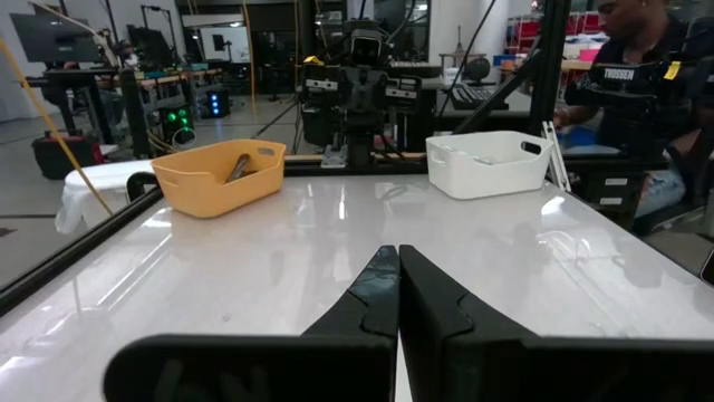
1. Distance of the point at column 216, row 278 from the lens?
43.3 cm
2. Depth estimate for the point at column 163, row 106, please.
305.7 cm
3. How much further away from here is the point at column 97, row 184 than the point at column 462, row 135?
63.9 cm
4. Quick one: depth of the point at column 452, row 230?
52.5 cm
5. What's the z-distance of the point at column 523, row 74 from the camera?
70.6 cm
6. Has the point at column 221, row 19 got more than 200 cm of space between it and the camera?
yes
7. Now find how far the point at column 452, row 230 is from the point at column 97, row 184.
140.1 cm
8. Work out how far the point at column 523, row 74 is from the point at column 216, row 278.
66.1 cm
